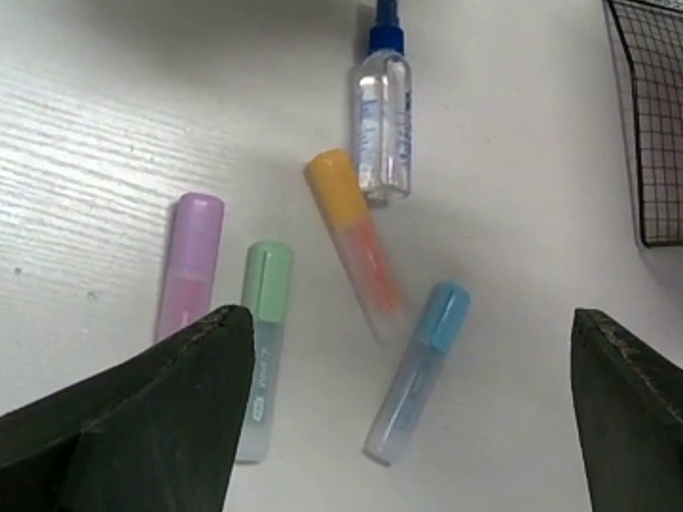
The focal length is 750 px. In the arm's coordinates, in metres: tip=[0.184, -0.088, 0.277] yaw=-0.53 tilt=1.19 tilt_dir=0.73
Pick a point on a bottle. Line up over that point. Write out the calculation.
Bottle: pixel (384, 74)
Where the gripper would land: (96, 364)
Offset right in the image ≈ 0.144 m
Offset up in the image ≈ 0.179 m
Image right, in the arm's axes = (cos(yaw), sin(yaw)) = (cos(-0.53), sin(-0.53)) = (0.863, -0.506)
Image up, in the arm's axes = (-sin(yaw), cos(yaw)) = (0.506, 0.863)
Move = offset right × image right + offset up × image up = 0.144 × (0.863, -0.506) + 0.179 × (0.506, 0.863) = (0.215, 0.082) m
Target = tip + move = (0.184, -0.088) + (0.215, 0.082) = (0.399, -0.006) m
Distance to move = √(0.215² + 0.082²) = 0.230 m
Lined up already (within 0.02 m)? 0.230 ≥ 0.02, so no
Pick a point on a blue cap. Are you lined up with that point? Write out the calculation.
Blue cap: pixel (446, 306)
Where the gripper would land: (96, 364)
Offset right in the image ≈ 0.199 m
Offset up in the image ≈ 0.041 m
Image right, in the arm's axes = (cos(yaw), sin(yaw)) = (cos(-0.53), sin(-0.53)) = (0.863, -0.506)
Image up, in the arm's axes = (-sin(yaw), cos(yaw)) = (0.506, 0.863)
Move = offset right × image right + offset up × image up = 0.199 × (0.863, -0.506) + 0.041 × (0.506, 0.863) = (0.192, -0.065) m
Target = tip + move = (0.184, -0.088) + (0.192, -0.065) = (0.376, -0.153) m
Distance to move = √(0.192² + (-0.065)²) = 0.203 m
Lined up (within 0.02 m)? 0.203 ≥ 0.02, so no
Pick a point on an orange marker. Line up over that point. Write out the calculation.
Orange marker: pixel (329, 173)
Where the gripper would land: (96, 364)
Offset right in the image ≈ 0.114 m
Offset up in the image ≈ 0.113 m
Image right, in the arm's axes = (cos(yaw), sin(yaw)) = (cos(-0.53), sin(-0.53)) = (0.863, -0.506)
Image up, in the arm's axes = (-sin(yaw), cos(yaw)) = (0.506, 0.863)
Move = offset right × image right + offset up × image up = 0.114 × (0.863, -0.506) + 0.113 × (0.506, 0.863) = (0.156, 0.040) m
Target = tip + move = (0.184, -0.088) + (0.156, 0.040) = (0.340, -0.048) m
Distance to move = √(0.156² + 0.040²) = 0.161 m
Lined up already (within 0.02 m)? 0.161 ≥ 0.02, so no
